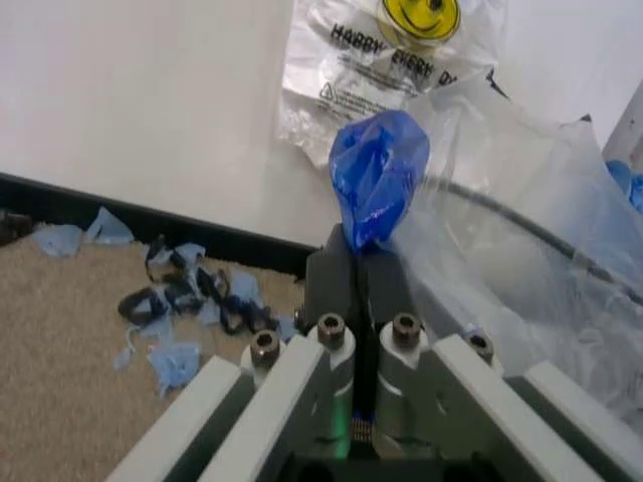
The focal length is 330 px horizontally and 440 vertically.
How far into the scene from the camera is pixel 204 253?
54.0 centimetres

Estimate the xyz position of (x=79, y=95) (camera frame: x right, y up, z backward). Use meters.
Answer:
(-0.322, 0.148, -0.431)

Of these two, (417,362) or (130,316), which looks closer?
(417,362)

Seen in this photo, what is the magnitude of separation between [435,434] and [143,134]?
19.81 inches

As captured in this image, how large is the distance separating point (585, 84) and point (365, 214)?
27.29 inches

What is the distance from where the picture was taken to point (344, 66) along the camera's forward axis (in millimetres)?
439

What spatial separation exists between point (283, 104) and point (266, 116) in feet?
0.189

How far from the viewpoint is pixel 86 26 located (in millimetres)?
405

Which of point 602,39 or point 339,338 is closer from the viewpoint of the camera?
point 339,338

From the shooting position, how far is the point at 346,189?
0.126 m

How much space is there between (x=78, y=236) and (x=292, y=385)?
1.769 ft

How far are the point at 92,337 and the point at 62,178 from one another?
0.662ft

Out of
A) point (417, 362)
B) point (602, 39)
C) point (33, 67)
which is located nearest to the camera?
point (417, 362)

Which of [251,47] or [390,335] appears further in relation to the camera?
[251,47]

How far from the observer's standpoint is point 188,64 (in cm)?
44.3

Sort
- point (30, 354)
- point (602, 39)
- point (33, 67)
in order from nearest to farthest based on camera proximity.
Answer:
point (30, 354) → point (33, 67) → point (602, 39)

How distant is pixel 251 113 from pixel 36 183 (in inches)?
12.35

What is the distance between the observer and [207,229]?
538 millimetres

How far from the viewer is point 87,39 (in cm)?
41.0

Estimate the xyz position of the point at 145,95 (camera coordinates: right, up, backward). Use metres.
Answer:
(-0.242, 0.153, -0.447)

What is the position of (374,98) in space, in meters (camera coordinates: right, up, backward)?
(0.077, 0.152, -0.458)

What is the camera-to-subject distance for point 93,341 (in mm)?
382

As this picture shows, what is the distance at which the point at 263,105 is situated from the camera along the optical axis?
482 mm
